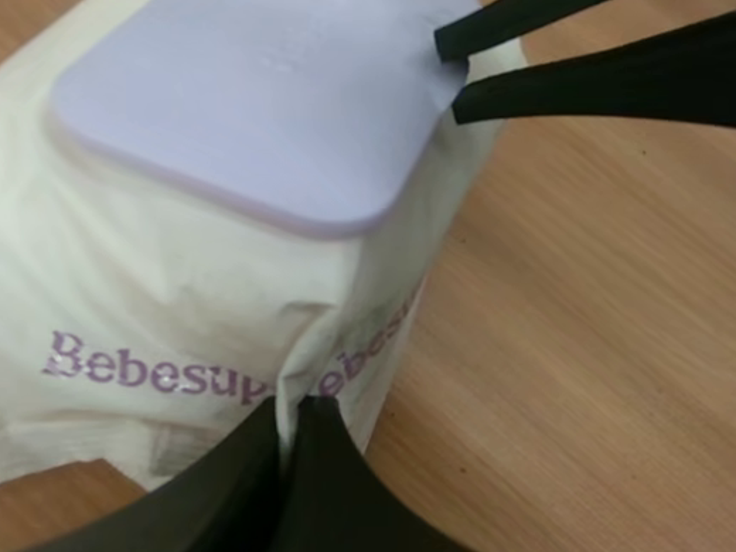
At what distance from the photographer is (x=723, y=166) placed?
0.332 meters

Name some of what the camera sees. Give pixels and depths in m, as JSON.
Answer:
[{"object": "lilac lid", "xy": [252, 72], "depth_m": 0.121}]

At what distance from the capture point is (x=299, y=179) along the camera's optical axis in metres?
0.110

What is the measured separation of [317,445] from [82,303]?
5.6cm

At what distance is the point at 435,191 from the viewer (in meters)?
0.142

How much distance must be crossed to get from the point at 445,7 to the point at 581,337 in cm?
13.8

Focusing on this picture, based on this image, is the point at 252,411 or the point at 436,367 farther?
the point at 436,367

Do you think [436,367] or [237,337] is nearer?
[237,337]

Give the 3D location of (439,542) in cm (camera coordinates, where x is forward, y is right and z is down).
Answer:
(6.3, 0.8, 3.1)

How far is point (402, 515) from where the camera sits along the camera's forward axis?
7.0cm

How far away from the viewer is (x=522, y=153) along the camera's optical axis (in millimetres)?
270

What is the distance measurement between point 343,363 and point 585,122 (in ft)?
0.802

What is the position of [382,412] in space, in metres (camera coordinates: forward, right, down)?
(0.176, 0.005, 0.044)

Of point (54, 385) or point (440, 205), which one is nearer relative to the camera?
point (54, 385)

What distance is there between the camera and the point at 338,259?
111 mm

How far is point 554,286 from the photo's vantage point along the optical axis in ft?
0.756

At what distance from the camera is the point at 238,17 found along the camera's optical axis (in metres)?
0.130

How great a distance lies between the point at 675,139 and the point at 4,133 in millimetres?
341
